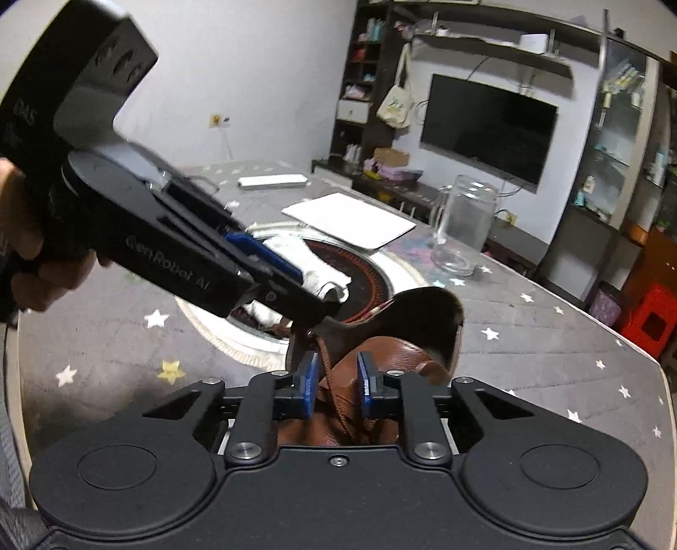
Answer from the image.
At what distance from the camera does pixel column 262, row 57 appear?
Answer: 1.72 metres.
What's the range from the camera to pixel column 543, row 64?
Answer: 1.35 metres.
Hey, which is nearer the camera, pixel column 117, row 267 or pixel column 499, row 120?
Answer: Pixel column 117, row 267.
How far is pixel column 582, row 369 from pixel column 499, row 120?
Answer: 2.10 metres.
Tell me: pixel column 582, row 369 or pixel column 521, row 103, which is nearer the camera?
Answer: Pixel column 582, row 369.
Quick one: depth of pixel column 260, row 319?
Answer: 0.29 metres.
